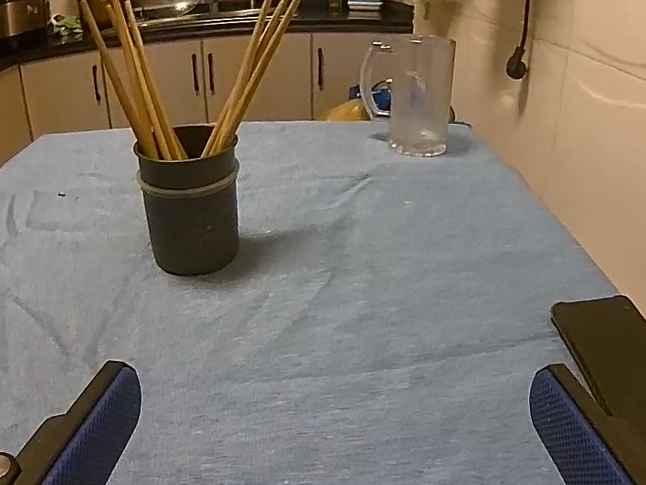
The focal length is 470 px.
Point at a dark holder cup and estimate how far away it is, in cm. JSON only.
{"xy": [188, 195], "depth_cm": 32.3}
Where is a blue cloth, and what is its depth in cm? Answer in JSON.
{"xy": [337, 484], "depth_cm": 21.1}
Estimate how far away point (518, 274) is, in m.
0.373
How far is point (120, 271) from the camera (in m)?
0.361
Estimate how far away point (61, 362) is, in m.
0.267
